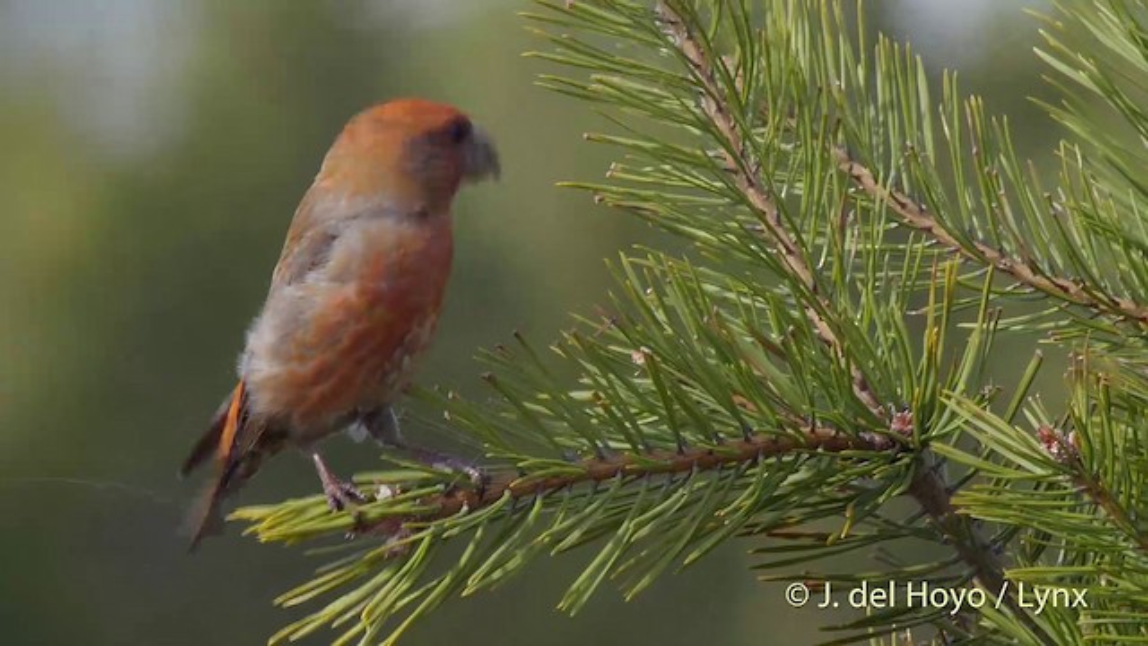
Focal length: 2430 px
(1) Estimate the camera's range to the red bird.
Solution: From where the picture was taken, the red bird is about 70.5 centimetres away.
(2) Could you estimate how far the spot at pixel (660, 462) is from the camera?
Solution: The range from the camera to the spot at pixel (660, 462) is 55.1 centimetres.
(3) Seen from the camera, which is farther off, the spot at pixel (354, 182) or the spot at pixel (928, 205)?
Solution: Of the spot at pixel (354, 182) and the spot at pixel (928, 205), the one sitting further away is the spot at pixel (354, 182).
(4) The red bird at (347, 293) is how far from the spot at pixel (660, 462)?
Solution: The spot at pixel (660, 462) and the red bird at (347, 293) sit about 18.0 centimetres from each other.
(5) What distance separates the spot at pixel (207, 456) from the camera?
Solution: The range from the camera to the spot at pixel (207, 456) is 72.3 centimetres.
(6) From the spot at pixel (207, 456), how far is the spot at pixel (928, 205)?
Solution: The estimated distance from the spot at pixel (928, 205) to the spot at pixel (207, 456) is 23.7 centimetres.
